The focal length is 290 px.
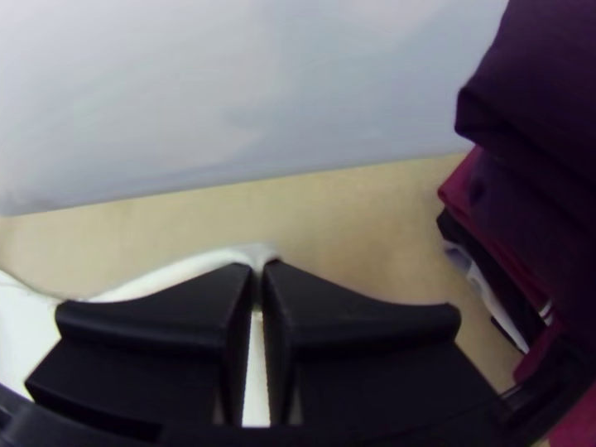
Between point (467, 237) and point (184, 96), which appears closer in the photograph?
point (467, 237)

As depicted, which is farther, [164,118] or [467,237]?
[164,118]

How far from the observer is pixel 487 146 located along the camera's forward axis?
0.068 metres

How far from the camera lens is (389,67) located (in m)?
0.207

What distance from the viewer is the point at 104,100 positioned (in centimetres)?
21.6

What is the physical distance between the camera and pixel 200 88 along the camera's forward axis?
8.69 inches

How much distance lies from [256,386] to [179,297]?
5.33 inches

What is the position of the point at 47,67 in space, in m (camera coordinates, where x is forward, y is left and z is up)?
(0.166, 0.245, 0.149)

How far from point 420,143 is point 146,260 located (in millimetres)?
293

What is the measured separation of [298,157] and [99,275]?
0.239 meters

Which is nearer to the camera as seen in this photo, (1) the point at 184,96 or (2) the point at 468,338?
(2) the point at 468,338

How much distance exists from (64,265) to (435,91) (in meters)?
0.432

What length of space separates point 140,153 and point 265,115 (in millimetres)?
153

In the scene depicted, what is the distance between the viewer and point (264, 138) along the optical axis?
0.898 feet

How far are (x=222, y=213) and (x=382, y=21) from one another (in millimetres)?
206

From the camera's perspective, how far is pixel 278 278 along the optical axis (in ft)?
0.250

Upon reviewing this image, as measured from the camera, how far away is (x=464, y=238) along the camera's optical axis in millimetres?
123

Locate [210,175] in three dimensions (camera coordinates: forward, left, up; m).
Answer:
(0.312, 0.100, 0.055)

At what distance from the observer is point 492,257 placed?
0.353 feet

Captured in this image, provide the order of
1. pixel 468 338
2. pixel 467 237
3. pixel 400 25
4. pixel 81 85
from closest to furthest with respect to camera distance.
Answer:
pixel 467 237
pixel 468 338
pixel 400 25
pixel 81 85

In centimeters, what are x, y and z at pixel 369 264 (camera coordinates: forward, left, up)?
(19.0, -4.9, -2.9)

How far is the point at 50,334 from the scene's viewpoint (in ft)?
0.658

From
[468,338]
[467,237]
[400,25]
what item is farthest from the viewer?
[400,25]
